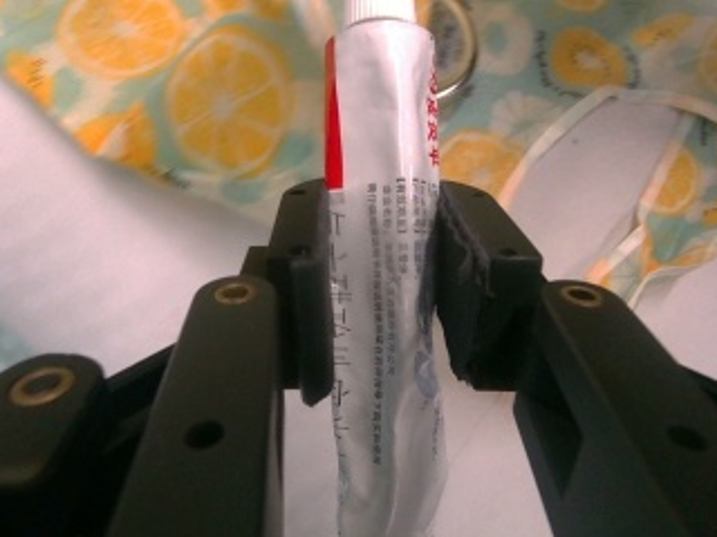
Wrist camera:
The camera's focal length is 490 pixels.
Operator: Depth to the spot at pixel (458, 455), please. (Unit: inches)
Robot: 8.6 inches.
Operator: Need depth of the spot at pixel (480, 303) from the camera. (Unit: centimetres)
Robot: 7.7 centimetres.
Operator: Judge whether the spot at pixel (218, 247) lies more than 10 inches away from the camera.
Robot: No.
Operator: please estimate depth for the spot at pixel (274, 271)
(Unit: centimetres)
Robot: 7.3 centimetres.
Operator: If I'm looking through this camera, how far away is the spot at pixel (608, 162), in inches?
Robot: 10.7 inches.
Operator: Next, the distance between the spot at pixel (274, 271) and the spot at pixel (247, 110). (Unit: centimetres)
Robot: 11.2 centimetres.
